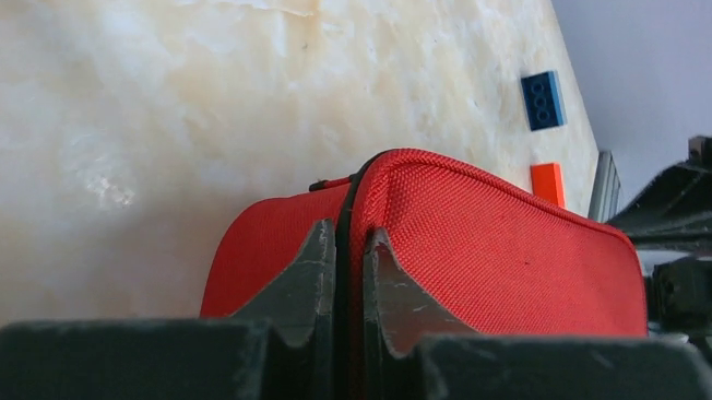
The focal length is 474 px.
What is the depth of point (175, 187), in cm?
19.3
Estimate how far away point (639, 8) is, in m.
0.705
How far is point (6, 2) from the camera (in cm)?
15.5
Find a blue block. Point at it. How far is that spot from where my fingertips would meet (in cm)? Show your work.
Where the fingertips would meet: at (349, 238), depth ~ 14.9 cm
Blue block: at (543, 99), depth ~ 53.4 cm
Ahead = object depth - fingertip depth = 53.4 - 14.9 = 38.5 cm
Right of the fingertips ~ 22.1 cm
Down from the fingertips ~ -10.7 cm
Distance = sqrt(ahead**2 + right**2 + down**2) = sqrt(38.5**2 + 22.1**2 + (-10.7)**2) = 45.7 cm
